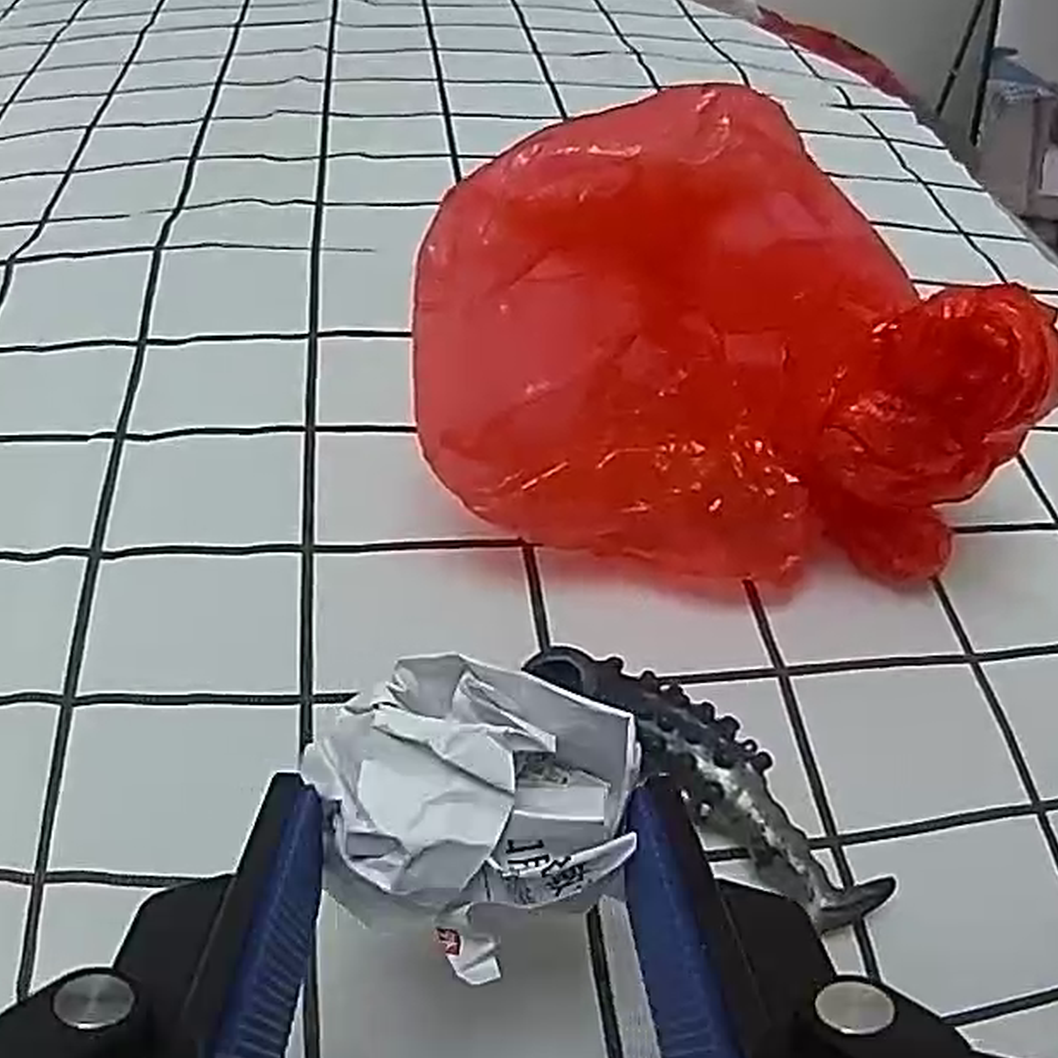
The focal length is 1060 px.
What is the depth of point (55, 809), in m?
0.17
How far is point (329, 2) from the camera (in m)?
0.49
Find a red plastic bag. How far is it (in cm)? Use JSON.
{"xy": [678, 362], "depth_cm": 19.6}
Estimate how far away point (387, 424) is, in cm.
25.1
